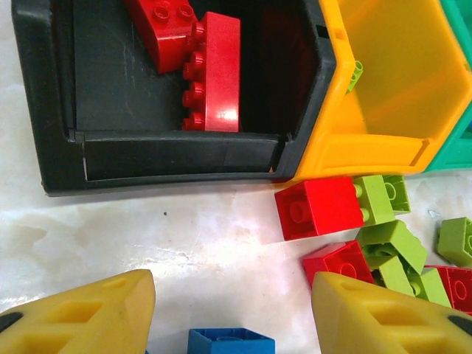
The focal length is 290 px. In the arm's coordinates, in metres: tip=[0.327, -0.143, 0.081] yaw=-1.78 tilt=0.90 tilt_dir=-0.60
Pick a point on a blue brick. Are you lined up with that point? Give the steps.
Blue brick: pixel (230, 343)
Where the gripper would land if lowered vertically: (176, 285)
Error right in the image: about 0.016 m
Error up in the image: about -0.023 m
Image right, in the arm's axes = (cos(yaw), sin(yaw)) = (cos(-1.78), sin(-1.78)) = (-0.208, -0.978)
Image up, in the arm's axes = (-sin(yaw), cos(yaw)) = (0.978, -0.208)
Move = error right * image right + error up * image up = 0.016 * (-0.208, -0.978) + (-0.023) * (0.978, -0.208) = (-0.026, -0.011) m
Target = tip + move = (0.327, -0.143) + (-0.026, -0.011) = (0.301, -0.154) m
Length of the move = sqrt((-0.026)^2 + (-0.011)^2) = 0.028 m
Lined up (within 0.02 m)? 0.028 >= 0.02, so no
